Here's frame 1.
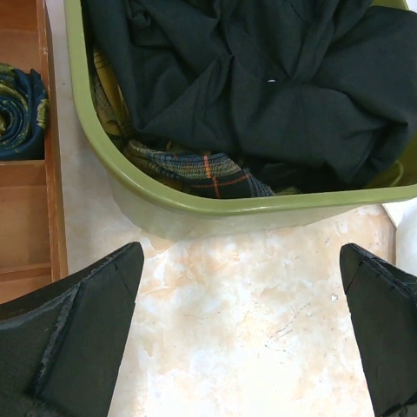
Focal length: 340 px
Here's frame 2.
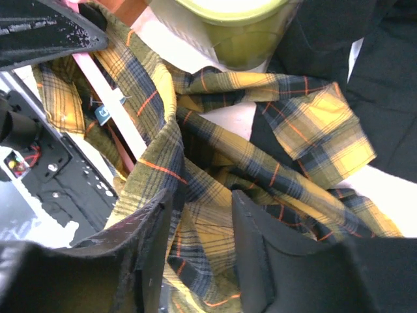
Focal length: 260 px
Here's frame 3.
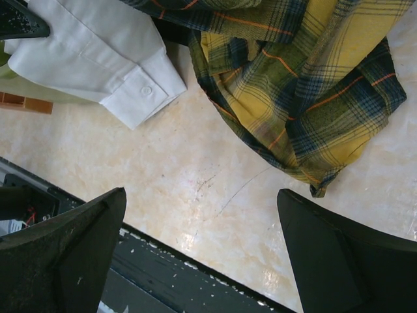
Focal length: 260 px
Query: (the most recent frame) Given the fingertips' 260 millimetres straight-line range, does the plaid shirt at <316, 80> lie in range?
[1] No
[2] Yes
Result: [2] Yes
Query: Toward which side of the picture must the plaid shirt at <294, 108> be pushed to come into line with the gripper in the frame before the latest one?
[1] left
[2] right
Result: [1] left
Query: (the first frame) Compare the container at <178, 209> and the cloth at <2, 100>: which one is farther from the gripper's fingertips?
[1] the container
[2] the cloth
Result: [2] the cloth
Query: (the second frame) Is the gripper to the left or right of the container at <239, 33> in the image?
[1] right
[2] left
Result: [2] left
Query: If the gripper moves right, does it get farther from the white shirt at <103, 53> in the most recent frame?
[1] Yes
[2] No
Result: [1] Yes
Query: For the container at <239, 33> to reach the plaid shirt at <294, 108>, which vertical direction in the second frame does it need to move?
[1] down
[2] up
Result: [1] down
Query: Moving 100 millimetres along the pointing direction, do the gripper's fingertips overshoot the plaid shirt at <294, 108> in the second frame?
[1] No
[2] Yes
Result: [1] No
